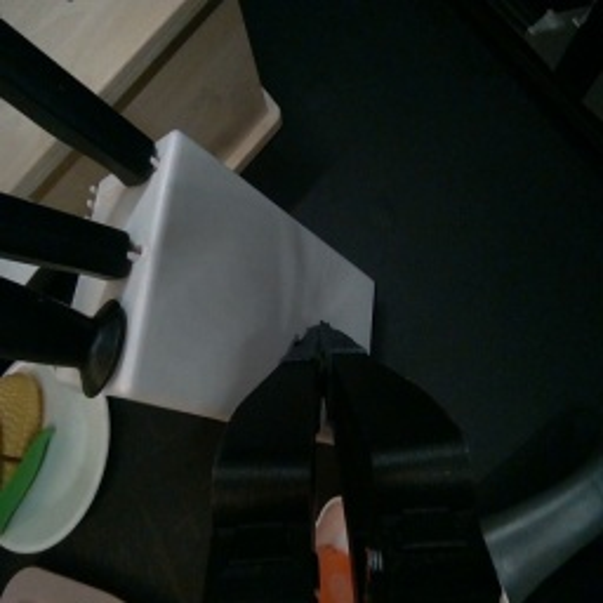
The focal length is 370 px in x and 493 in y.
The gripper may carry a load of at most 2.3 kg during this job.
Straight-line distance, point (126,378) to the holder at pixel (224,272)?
Best guess: 4.0 cm.
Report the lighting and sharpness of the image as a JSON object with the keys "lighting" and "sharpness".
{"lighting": "dim", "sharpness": "slightly soft"}
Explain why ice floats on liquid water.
Ice floats because it is less dense than liquid water.
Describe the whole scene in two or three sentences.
A white block holding black-handled items sits on a dark surface, with a pale wooden object behind it. A pale dish with a yellowish-brown item and a green item is at the left, and a black two-fingered gripper comes in from the bottom. Part of a grey curved object shows at the lower right.
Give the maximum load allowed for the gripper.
2.3 kg
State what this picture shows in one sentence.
A black gripper reaches towards a white block with black handles sticking out of it, on a dark surface.
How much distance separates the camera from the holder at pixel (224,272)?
I'd say 12.4 cm.
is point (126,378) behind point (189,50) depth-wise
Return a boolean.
false
